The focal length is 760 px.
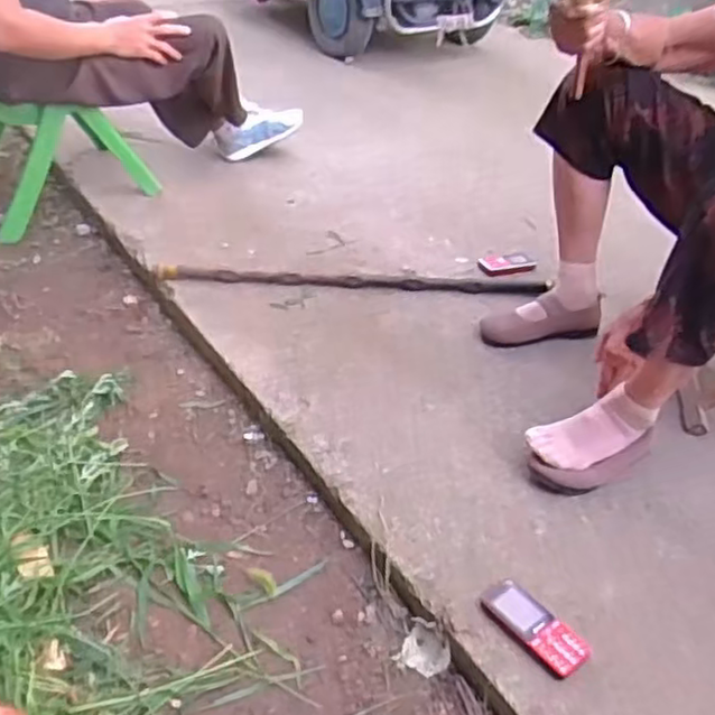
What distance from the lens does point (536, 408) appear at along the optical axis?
126.4 centimetres

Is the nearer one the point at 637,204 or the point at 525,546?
the point at 525,546

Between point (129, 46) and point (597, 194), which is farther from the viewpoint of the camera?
point (129, 46)

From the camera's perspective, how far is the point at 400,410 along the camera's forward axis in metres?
1.202

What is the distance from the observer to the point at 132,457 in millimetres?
1146

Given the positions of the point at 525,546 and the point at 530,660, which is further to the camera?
the point at 525,546

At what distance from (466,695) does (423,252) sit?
102.0 cm

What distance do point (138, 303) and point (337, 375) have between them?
0.493 meters

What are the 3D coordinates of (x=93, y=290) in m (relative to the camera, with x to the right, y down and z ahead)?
(-0.533, -0.135, 1.538)

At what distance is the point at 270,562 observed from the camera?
39.58 inches

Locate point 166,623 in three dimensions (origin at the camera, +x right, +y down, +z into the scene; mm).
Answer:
(-231, 322, 920)

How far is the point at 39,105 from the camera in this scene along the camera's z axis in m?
1.560

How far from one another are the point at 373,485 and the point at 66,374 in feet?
1.801

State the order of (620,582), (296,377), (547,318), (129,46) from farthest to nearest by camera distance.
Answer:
(129,46), (547,318), (296,377), (620,582)

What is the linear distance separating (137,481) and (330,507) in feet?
0.935

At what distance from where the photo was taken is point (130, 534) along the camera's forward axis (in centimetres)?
100.3

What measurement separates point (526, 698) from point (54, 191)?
158.2 cm

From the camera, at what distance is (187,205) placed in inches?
68.53

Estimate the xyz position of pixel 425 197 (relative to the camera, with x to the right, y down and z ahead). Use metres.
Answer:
(0.175, -0.413, 1.966)

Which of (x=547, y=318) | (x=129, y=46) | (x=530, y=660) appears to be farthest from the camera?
(x=129, y=46)

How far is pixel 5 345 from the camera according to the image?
133.4cm

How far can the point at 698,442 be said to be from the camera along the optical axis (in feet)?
4.081

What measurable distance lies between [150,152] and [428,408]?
113.1cm
